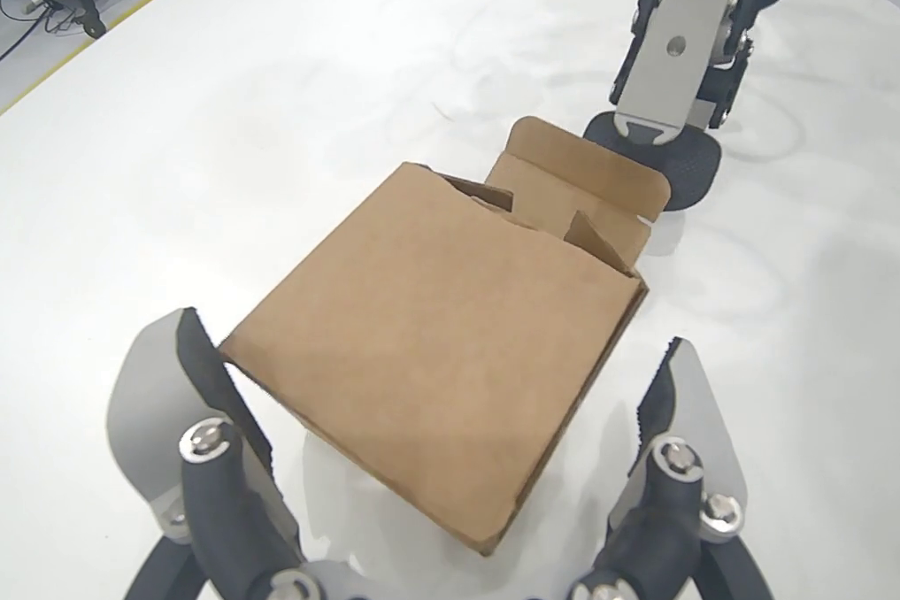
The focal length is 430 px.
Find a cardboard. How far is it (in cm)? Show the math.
Position in the image: (444, 332)
Opposite edges: (351, 214), (588, 388)
Size in pixels = sqrt((588 - 351)^2 + (388 - 214)^2) = 294 px
True size ≈ 7.9 cm
Depth = focal length * true size / size in pixels = 430 * 7.9 / 294 = 11.6 cm
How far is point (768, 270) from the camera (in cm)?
21.3
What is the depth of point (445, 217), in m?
0.121
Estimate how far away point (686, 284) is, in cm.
20.9
